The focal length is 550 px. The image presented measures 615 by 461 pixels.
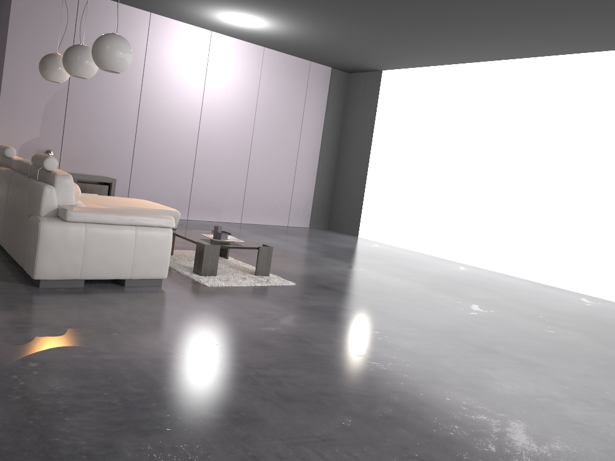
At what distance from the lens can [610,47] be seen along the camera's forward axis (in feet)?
21.5

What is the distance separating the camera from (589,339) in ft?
14.5

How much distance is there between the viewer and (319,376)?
276 cm

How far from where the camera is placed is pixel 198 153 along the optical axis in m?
8.72

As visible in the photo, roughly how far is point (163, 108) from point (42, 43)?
6.01ft

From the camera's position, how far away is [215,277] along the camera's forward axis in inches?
185

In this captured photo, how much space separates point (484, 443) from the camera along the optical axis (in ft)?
7.48

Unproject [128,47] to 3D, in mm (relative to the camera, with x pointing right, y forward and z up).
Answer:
(-1370, 4165, 1407)

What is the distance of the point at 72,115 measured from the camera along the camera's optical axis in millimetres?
7473

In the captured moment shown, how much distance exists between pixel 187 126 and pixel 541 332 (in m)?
6.05

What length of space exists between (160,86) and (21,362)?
21.1ft

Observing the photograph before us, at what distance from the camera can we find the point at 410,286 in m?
5.68

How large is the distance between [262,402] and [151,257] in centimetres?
198

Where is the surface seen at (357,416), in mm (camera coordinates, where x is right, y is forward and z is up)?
(211, 2367, -783)

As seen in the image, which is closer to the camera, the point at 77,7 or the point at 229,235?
the point at 229,235

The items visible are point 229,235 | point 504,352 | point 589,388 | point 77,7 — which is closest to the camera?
point 589,388

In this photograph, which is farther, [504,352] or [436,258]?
[436,258]

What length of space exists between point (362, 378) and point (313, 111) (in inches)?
304

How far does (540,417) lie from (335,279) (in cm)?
296

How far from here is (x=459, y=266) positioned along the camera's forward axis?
25.7 feet

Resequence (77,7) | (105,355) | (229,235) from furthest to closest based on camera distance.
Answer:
(77,7)
(229,235)
(105,355)

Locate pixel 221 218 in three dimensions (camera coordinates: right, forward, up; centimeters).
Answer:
(-144, 918, 19)
